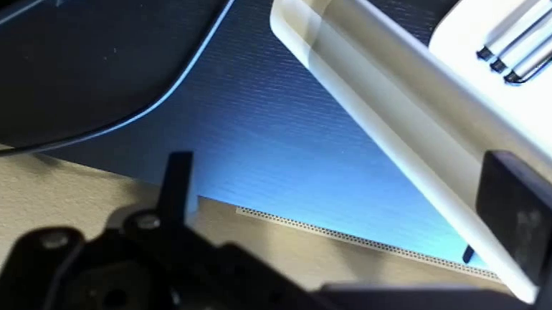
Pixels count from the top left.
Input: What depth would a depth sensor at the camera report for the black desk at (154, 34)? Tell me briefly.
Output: Somewhere near 0.440 m.
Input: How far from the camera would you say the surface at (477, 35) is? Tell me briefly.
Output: The depth is 0.398 m.
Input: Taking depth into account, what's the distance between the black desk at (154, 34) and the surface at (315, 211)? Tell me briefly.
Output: roughly 0.225 m
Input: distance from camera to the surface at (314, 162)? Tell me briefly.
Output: The camera is 0.486 m from the surface at (314, 162).
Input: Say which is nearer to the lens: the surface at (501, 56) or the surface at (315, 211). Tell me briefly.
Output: The surface at (501, 56) is nearer the lens.
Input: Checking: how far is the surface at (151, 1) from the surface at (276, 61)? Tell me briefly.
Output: approx 0.116 m
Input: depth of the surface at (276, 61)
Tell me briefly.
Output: I'd say 0.439 m.
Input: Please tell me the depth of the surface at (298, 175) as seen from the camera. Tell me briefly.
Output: I'd estimate 0.497 m.
